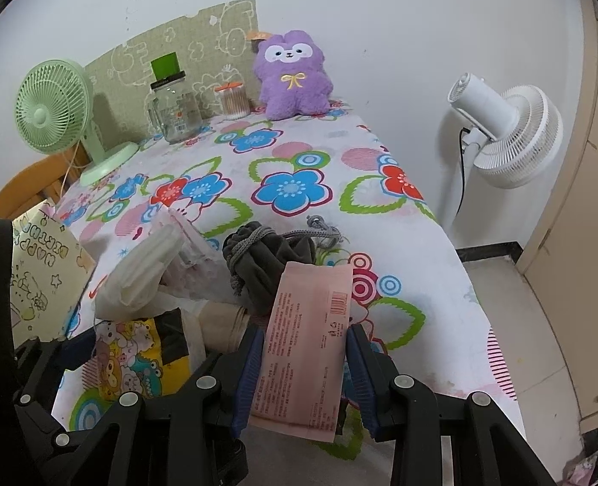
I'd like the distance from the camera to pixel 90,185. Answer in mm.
Estimated at 437 millimetres.

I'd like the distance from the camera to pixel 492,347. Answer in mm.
Estimated at 122 millimetres.

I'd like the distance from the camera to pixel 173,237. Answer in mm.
Estimated at 171 millimetres.

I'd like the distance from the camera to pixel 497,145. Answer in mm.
Estimated at 439 millimetres.

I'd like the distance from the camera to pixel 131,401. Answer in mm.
Estimated at 59 millimetres.

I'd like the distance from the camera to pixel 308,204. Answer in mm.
Estimated at 244 millimetres.

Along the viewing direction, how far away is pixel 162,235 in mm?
Pixel 162,235 sits about 168 millimetres away.

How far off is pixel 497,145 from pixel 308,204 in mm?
Roughly 513 millimetres.

